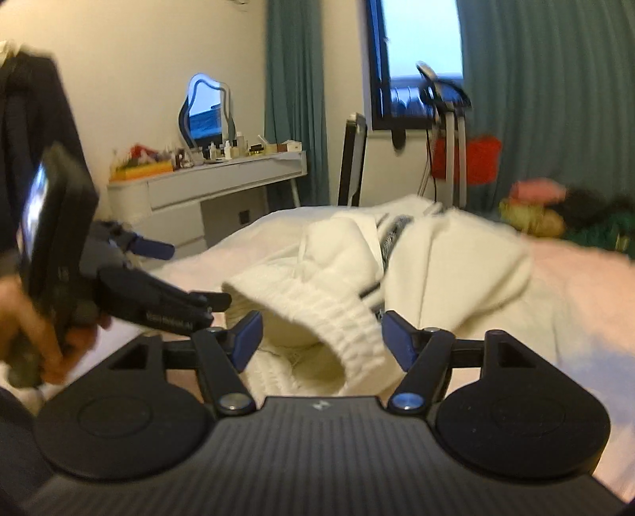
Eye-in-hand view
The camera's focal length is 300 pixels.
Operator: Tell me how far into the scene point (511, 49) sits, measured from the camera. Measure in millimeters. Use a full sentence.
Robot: In this image, the depth of point (511, 49) is roughly 1023 mm.
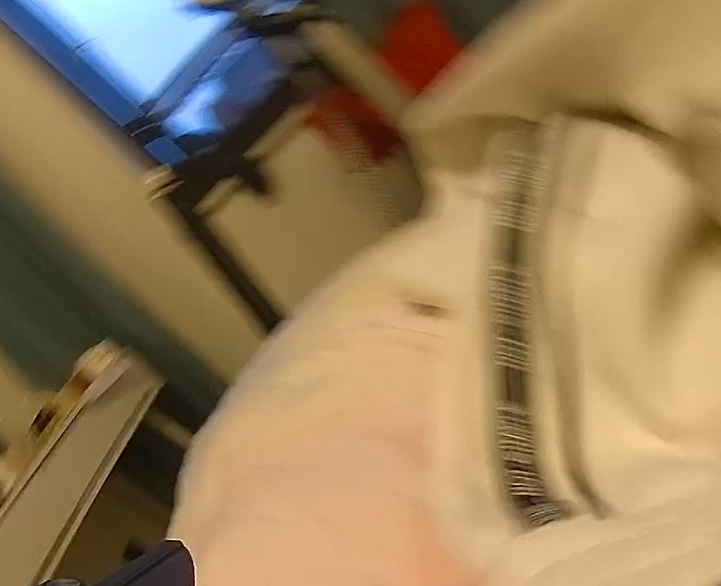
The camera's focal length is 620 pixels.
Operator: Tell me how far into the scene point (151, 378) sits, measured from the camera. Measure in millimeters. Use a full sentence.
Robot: In this image, the depth of point (151, 378) is roughly 1676 mm.
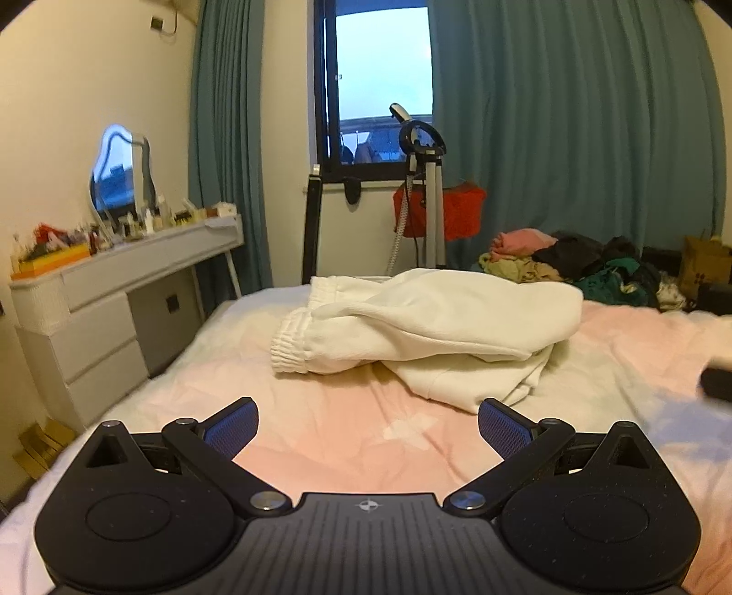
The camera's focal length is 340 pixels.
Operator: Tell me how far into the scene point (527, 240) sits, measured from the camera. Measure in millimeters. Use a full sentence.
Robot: In this image, the depth of point (527, 240) is roughly 1266 mm.
